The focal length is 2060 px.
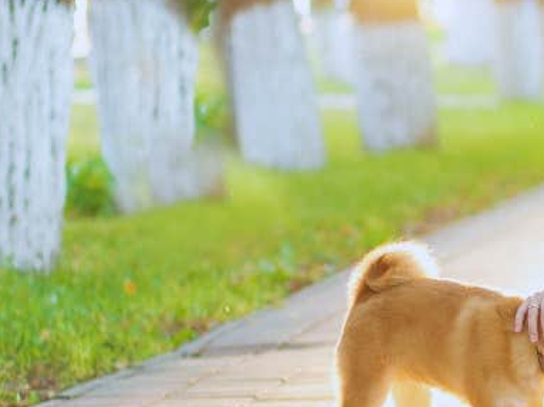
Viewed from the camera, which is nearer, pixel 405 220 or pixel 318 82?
pixel 405 220

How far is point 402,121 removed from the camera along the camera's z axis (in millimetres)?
19163

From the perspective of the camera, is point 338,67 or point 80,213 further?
point 338,67

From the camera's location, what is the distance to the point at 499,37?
92.3 ft

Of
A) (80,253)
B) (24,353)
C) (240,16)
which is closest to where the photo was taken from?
(24,353)

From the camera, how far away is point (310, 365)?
8475mm

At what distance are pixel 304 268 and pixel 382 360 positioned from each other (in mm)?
6241

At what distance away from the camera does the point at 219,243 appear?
1261cm

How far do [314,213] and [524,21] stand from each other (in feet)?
47.4

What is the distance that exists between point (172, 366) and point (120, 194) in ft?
20.6

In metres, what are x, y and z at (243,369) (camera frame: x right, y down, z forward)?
(-0.12, 0.68, 8.49)

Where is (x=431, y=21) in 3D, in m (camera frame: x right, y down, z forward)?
(4.66, -5.34, 60.23)

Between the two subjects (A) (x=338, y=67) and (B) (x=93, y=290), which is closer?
(B) (x=93, y=290)

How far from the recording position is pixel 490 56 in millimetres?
38265

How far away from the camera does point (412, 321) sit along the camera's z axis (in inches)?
216

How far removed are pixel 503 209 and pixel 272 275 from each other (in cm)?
416

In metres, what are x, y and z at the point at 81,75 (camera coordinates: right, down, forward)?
(-3.23, -2.18, 35.55)

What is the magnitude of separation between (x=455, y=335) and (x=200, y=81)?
53.5 feet

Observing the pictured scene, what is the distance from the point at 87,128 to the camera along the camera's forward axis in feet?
79.1

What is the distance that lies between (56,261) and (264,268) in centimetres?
114

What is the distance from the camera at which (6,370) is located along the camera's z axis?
27.2 feet

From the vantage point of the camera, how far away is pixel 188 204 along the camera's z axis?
15.1 m

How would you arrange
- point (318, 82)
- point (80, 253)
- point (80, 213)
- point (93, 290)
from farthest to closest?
point (318, 82) > point (80, 213) > point (80, 253) > point (93, 290)
